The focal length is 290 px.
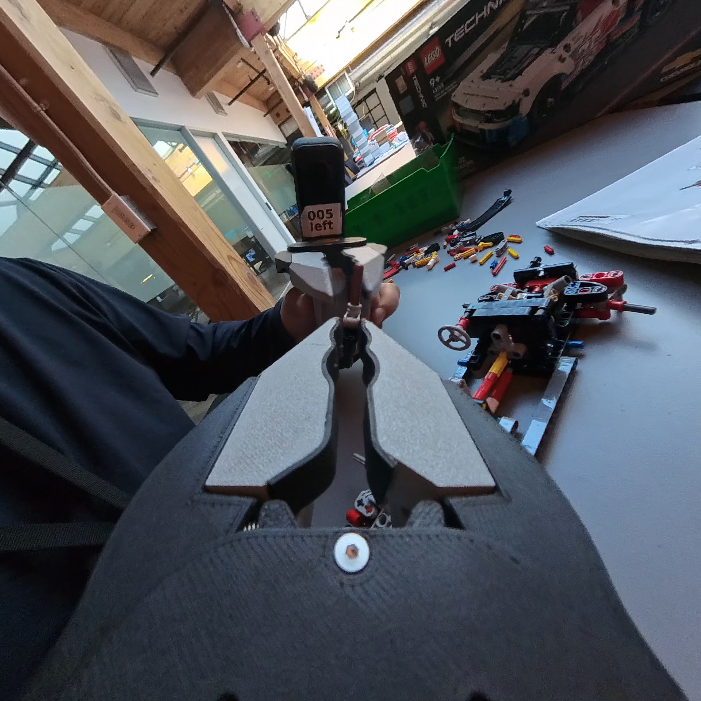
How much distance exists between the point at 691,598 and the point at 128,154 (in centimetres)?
119.2

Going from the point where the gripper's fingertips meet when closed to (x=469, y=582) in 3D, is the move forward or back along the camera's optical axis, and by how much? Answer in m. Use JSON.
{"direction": "back", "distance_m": 0.106}

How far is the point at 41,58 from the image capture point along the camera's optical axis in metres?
0.70

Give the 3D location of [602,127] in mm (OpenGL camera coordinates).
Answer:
(401, 355, -469)

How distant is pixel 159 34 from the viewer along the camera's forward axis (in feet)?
12.14

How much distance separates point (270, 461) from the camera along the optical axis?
6.9 cm

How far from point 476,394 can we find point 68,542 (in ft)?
0.92

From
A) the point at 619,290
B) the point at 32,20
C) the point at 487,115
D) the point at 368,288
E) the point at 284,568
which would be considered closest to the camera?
the point at 284,568

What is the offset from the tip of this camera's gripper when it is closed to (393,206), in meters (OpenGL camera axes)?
(0.078, 0.247, -0.379)

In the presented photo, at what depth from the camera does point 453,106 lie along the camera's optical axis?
60.4 centimetres

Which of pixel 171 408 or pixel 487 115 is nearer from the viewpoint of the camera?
pixel 171 408

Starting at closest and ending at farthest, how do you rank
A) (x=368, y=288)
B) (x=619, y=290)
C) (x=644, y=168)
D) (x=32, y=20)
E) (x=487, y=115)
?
(x=368, y=288) → (x=619, y=290) → (x=644, y=168) → (x=487, y=115) → (x=32, y=20)

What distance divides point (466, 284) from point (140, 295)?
4.13 m

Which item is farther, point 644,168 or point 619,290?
point 644,168

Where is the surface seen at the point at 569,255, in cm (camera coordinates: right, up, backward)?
(20.8, 9.1, -27.9)

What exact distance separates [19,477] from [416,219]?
0.59m

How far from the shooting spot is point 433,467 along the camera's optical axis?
68 millimetres

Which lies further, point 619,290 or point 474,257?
point 474,257

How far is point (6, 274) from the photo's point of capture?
27.3 cm

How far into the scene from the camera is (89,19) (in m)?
2.96

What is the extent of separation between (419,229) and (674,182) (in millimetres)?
342

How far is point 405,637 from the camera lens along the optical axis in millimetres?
41

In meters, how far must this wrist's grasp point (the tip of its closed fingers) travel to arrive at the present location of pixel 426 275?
0.30

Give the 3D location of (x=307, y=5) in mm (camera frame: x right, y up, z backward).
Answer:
(-677, 5487, -4679)

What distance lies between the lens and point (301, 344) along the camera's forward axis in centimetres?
11.3

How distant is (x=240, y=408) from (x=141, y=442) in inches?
10.05

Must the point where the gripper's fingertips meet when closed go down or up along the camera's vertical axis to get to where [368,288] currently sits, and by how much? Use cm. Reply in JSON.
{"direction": "up", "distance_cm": 2.1}
